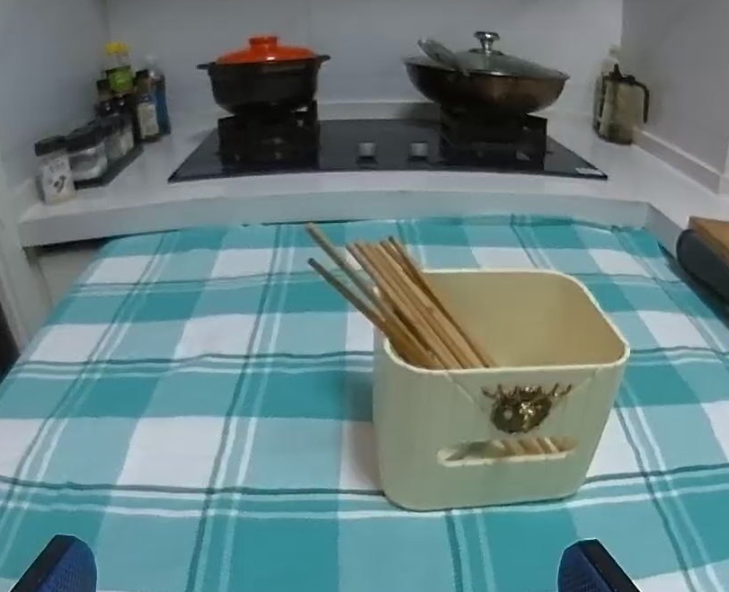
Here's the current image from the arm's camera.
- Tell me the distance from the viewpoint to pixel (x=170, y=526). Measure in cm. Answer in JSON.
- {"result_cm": 34.8}
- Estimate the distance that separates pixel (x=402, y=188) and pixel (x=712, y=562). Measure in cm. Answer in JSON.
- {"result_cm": 64.2}
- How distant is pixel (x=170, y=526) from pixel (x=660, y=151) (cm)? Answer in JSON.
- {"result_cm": 120.4}
